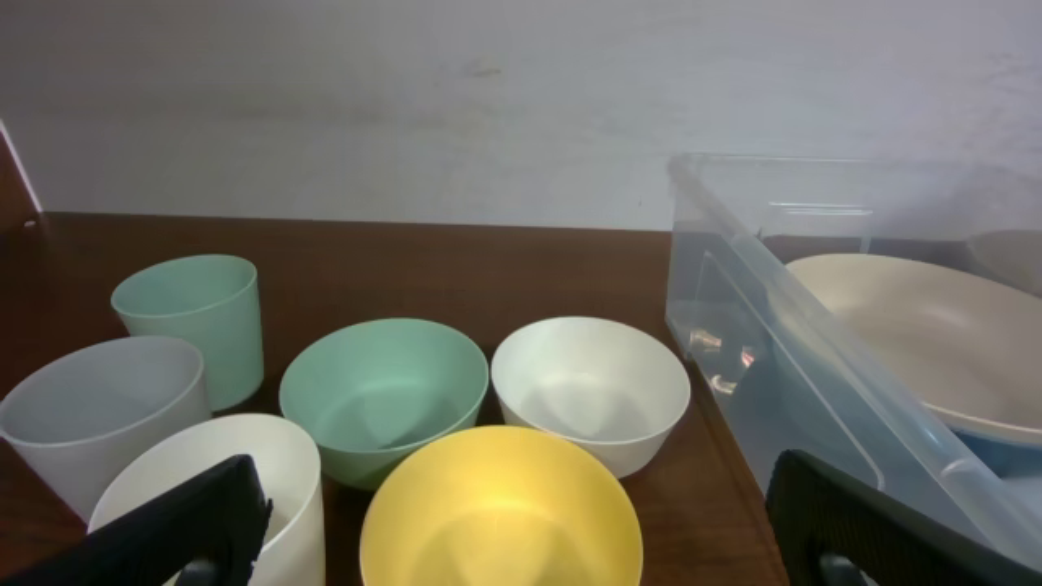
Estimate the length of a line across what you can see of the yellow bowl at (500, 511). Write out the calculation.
Actual span ≈ 11.7 cm
Edge pixels: (372, 506), (630, 506)
Apparent span = 630 − 372 = 258 px
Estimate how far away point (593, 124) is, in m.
0.568
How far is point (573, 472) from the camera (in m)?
0.267
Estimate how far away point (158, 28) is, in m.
0.519
